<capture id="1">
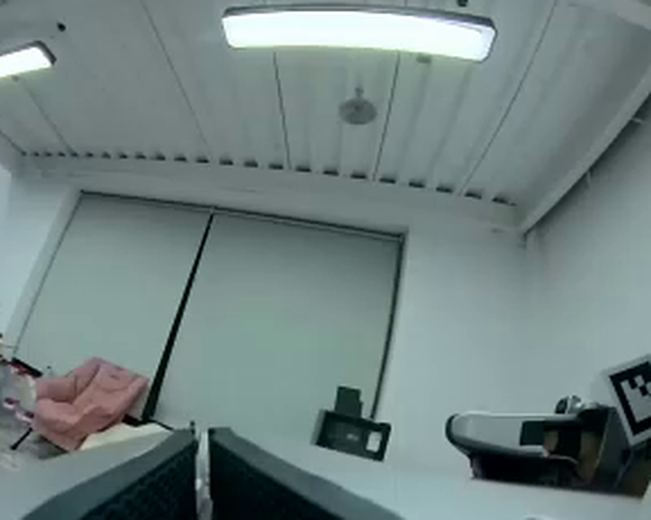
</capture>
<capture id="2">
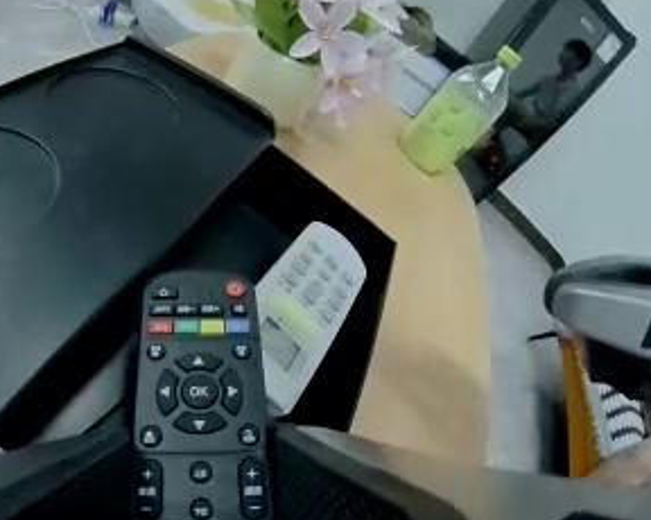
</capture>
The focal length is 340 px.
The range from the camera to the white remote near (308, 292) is twenty centimetres.
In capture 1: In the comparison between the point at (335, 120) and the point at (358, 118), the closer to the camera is the point at (358, 118).
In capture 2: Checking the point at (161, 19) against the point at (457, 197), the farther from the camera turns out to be the point at (161, 19).
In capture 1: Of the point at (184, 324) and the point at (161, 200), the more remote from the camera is the point at (161, 200).
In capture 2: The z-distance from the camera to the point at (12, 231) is ten centimetres.
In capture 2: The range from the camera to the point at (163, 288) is eleven centimetres.
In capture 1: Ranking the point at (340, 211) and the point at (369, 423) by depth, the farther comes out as the point at (340, 211).
